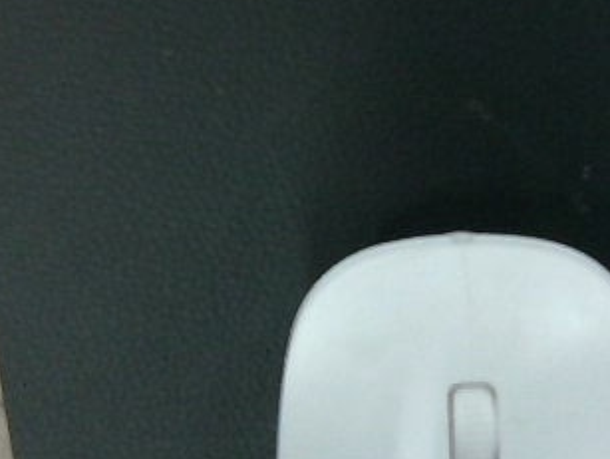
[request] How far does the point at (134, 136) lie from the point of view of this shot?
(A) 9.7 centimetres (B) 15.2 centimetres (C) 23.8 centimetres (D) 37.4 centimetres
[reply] B
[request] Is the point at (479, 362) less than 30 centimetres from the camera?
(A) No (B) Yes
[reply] B
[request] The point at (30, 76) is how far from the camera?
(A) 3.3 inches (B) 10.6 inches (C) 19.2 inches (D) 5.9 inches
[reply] D
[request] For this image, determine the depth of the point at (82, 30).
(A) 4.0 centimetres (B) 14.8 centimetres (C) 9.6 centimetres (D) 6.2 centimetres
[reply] B
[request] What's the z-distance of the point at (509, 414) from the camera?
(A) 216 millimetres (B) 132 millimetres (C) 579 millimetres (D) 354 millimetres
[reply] B
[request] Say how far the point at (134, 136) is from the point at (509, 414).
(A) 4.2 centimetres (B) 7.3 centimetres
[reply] B
